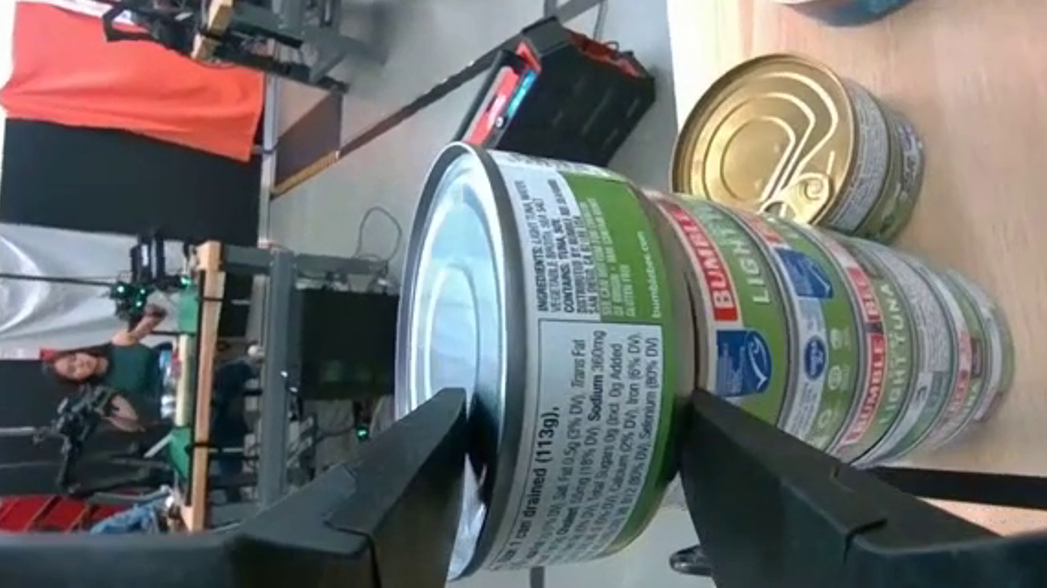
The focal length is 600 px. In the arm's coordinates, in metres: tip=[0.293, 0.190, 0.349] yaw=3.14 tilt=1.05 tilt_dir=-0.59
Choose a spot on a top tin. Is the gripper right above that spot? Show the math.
Top tin: pixel (766, 146)
Where the gripper would land: (901, 410)
Error right in the image ≈ -0.047 m
Error up in the image ≈ 0.106 m
Image right, in the arm's axes = (cos(yaw), sin(yaw)) = (cos(3.14), sin(3.14)) = (-1.000, 0.002)
Image up, in the arm's axes = (-sin(yaw), cos(yaw)) = (-0.002, -1.000)
Move = error right × image right + error up × image up = -0.047 × (-1.000, 0.002) + 0.106 × (-0.002, -1.000) = (0.047, -0.106) m
Target = tip + move = (0.293, 0.190) + (0.047, -0.106) = (0.340, 0.084) m
Length of the move = √(0.047² + (-0.106)²) = 0.116 m
Lined up (within 0.02 m)? 0.116 ≥ 0.02, so no
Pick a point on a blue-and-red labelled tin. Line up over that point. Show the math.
Blue-and-red labelled tin: pixel (840, 8)
Where the gripper would land: (901, 410)
Error right in the image ≈ -0.031 m
Error up in the image ≈ 0.175 m
Image right, in the arm's axes = (cos(yaw), sin(yaw)) = (cos(3.14), sin(3.14)) = (-1.000, 0.002)
Image up, in the arm's axes = (-sin(yaw), cos(yaw)) = (-0.002, -1.000)
Move = error right × image right + error up × image up = -0.031 × (-1.000, 0.002) + 0.175 × (-0.002, -1.000) = (0.031, -0.175) m
Target = tip + move = (0.293, 0.190) + (0.031, -0.175) = (0.324, 0.015) m
Length of the move = √(0.031² + (-0.175)²) = 0.178 m
Lined up before the move (within 0.02 m)? 0.178 ≥ 0.02, so no
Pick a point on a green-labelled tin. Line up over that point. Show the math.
Green-labelled tin: pixel (823, 326)
Where the gripper would land: (901, 410)
Error right in the image ≈ 0.011 m (measured parallel to the ground, though from here the point appears left of the landing spot)
Error up in the image ≈ 0.020 m
Image right, in the arm's axes = (cos(yaw), sin(yaw)) = (cos(3.14), sin(3.14)) = (-1.000, 0.002)
Image up, in the arm's axes = (-sin(yaw), cos(yaw)) = (-0.002, -1.000)
Move = error right × image right + error up × image up = 0.011 × (-1.000, 0.002) + 0.020 × (-0.002, -1.000) = (-0.011, -0.020) m
Target = tip + move = (0.293, 0.190) + (-0.011, -0.020) = (0.282, 0.170) m
Length of the move = √((-0.011)² + (-0.020)²) = 0.023 m
Lined up before the move (within 0.02 m)? 0.023 ≥ 0.02, so no
